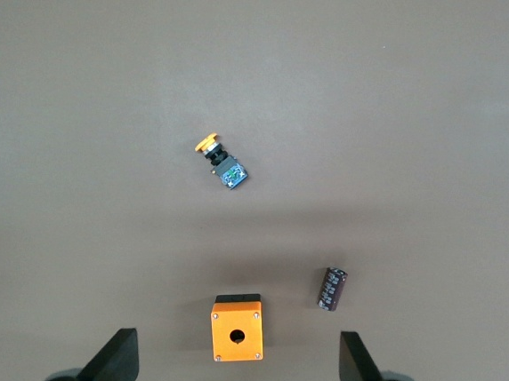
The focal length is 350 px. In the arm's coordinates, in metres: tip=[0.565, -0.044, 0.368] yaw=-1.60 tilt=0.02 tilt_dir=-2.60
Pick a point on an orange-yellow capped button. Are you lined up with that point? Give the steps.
Orange-yellow capped button: pixel (220, 162)
Spot straight below the gripper: (252, 221)
Offset right in the image ≈ -0.044 m
Offset up in the image ≈ 0.090 m
Image right, in the arm's axes = (cos(yaw), sin(yaw)) = (cos(-1.60), sin(-1.60)) = (-0.029, -1.000)
Image up, in the arm's axes = (-sin(yaw), cos(yaw)) = (1.000, -0.029)
Move = offset right · image right + offset up · image up = -0.044 · (-0.029, -1.000) + 0.090 · (1.000, -0.029) = (0.091, 0.041) m
Target = tip + move = (0.565, -0.044) + (0.091, 0.041) = (0.656, -0.003) m
Length of the move = √(0.091² + 0.041²) = 0.100 m
Lined up (within 0.02 m)? 0.100 ≥ 0.02, so no
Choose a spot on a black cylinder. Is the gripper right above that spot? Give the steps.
Black cylinder: pixel (333, 288)
Spot straight below the gripper: (252, 221)
Offset right in the image ≈ 0.122 m
Offset up in the image ≈ -0.102 m
Image right, in the arm's axes = (cos(yaw), sin(yaw)) = (cos(-1.60), sin(-1.60)) = (-0.029, -1.000)
Image up, in the arm's axes = (-sin(yaw), cos(yaw)) = (1.000, -0.029)
Move = offset right · image right + offset up · image up = 0.122 · (-0.029, -1.000) + (-0.102) · (1.000, -0.029) = (-0.106, -0.119) m
Target = tip + move = (0.565, -0.044) + (-0.106, -0.119) = (0.459, -0.163) m
Length of the move = √((-0.106)² + (-0.119)²) = 0.159 m
Lined up (within 0.02 m)? 0.159 ≥ 0.02, so no
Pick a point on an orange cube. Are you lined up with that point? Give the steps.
Orange cube: pixel (237, 331)
Spot straight below the gripper: (252, 221)
Offset right in the image ≈ -0.024 m
Offset up in the image ≈ -0.159 m
Image right, in the arm's axes = (cos(yaw), sin(yaw)) = (cos(-1.60), sin(-1.60)) = (-0.029, -1.000)
Image up, in the arm's axes = (-sin(yaw), cos(yaw)) = (1.000, -0.029)
Move = offset right · image right + offset up · image up = -0.024 · (-0.029, -1.000) + (-0.159) · (1.000, -0.029) = (-0.158, 0.029) m
Target = tip + move = (0.565, -0.044) + (-0.158, 0.029) = (0.407, -0.015) m
Length of the move = √((-0.158)² + 0.029²) = 0.161 m
Lined up (within 0.02 m)? 0.161 ≥ 0.02, so no
